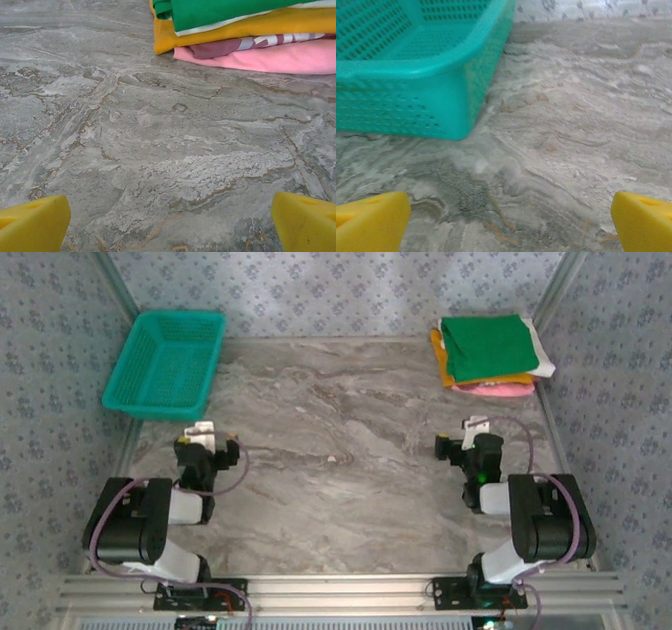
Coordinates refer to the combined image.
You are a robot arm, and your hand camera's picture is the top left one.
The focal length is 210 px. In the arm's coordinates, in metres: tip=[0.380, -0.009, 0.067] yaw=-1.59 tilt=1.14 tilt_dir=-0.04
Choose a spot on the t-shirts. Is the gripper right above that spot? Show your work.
T-shirts: pixel (247, 32)
Going straight down, the gripper lands at: (169, 231)
Offset right in the image ≈ 0.087 m
Offset up in the image ≈ 0.186 m
Image right, in the arm's axes = (cos(yaw), sin(yaw)) = (cos(-1.59), sin(-1.59)) = (-0.019, -1.000)
Image up, in the arm's axes = (-sin(yaw), cos(yaw)) = (1.000, -0.019)
Move = offset right * image right + offset up * image up = 0.087 * (-0.019, -1.000) + 0.186 * (1.000, -0.019) = (0.184, -0.091) m
Target = tip + move = (0.380, -0.009) + (0.184, -0.091) = (0.564, -0.100) m
Distance to move = sqrt(0.184^2 + (-0.091)^2) = 0.205 m
Lined up (within 0.02 m)? 0.205 >= 0.02, so no
